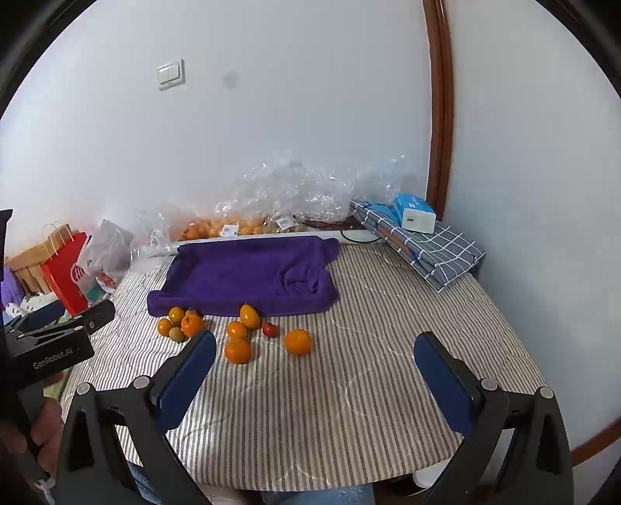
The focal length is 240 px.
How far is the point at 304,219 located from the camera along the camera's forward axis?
2.203 ft

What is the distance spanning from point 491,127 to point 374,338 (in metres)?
0.570

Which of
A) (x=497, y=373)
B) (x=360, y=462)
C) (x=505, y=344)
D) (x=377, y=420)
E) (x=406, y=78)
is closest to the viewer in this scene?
(x=360, y=462)

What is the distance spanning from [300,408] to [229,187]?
61.1 centimetres

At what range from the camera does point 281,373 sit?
0.315 meters

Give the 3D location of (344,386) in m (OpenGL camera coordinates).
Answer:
(0.040, -0.167, -0.296)

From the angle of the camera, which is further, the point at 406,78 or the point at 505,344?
the point at 406,78

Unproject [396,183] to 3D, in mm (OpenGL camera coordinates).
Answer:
(247, 246, -670)

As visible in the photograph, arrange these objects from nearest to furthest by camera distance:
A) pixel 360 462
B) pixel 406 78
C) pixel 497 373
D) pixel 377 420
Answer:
pixel 360 462 < pixel 377 420 < pixel 497 373 < pixel 406 78

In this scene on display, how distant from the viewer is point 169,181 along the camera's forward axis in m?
0.617

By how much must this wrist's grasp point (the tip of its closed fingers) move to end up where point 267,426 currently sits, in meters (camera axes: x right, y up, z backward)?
(-0.062, -0.169, -0.119)

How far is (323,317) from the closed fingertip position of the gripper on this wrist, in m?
0.283

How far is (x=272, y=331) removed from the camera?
0.363 meters

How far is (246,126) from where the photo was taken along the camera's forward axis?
570 mm

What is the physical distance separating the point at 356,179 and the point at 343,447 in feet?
2.076

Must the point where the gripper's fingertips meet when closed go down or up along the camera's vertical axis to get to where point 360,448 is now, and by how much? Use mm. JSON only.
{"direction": "down", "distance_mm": 184}

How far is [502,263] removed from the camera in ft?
1.478

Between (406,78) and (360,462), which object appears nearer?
(360,462)

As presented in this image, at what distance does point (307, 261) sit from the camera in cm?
51.8

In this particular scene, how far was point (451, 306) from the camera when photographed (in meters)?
0.404

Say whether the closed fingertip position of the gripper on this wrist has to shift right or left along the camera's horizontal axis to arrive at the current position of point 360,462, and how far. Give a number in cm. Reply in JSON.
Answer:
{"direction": "right", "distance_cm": 5.2}

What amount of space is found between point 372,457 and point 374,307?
26.1 centimetres

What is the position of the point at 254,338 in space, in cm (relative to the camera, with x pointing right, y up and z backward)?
(-9.9, -12.1, -37.1)

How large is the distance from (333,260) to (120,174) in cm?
75.9

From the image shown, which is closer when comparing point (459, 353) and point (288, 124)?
point (459, 353)

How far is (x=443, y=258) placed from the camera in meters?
0.465

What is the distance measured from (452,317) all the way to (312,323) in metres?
0.259
